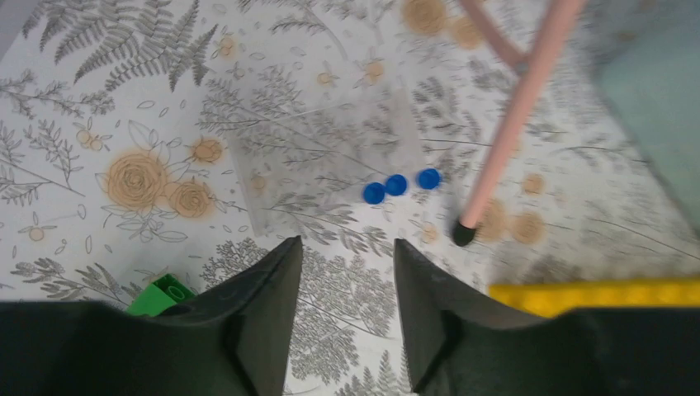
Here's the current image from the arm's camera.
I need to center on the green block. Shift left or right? The answer is left.
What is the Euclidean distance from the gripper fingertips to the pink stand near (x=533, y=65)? It's 5.0 inches.
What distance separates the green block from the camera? It's about 9.7 inches away.
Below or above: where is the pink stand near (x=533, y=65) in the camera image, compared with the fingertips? In the camera image, the pink stand near (x=533, y=65) is above the fingertips.
